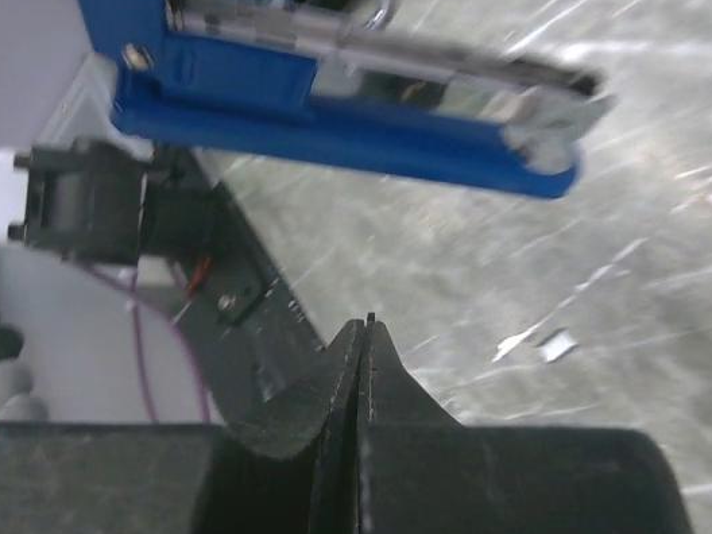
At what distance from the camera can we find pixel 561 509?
3.0 cm

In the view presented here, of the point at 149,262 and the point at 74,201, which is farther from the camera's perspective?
the point at 149,262

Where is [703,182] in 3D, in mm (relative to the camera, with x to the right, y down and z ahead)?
(187, -45, 273)

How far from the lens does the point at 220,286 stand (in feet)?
1.516

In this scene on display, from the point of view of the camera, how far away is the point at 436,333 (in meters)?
0.354

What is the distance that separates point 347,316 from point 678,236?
22.3 centimetres

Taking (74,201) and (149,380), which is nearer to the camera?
(74,201)

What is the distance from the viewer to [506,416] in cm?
32.3

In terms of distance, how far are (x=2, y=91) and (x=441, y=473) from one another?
72.9cm

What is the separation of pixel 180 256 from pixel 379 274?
187 mm

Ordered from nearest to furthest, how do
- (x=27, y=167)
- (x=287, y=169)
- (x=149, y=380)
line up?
1. (x=27, y=167)
2. (x=287, y=169)
3. (x=149, y=380)

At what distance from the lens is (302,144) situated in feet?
0.464

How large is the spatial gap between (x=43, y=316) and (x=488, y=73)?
2.081ft

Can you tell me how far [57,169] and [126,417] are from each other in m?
0.269

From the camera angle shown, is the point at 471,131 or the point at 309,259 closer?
the point at 471,131

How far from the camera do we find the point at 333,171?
0.413 m

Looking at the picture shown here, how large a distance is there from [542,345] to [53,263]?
55.5 cm

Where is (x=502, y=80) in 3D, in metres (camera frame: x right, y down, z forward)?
(0.038, -0.049, 0.137)

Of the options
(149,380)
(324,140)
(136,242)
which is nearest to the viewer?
(324,140)

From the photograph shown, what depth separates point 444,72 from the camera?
0.440 ft

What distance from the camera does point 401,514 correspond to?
1.19 inches

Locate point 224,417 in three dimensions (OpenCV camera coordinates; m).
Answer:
(-0.110, 0.126, 0.450)

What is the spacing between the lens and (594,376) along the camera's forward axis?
0.296m
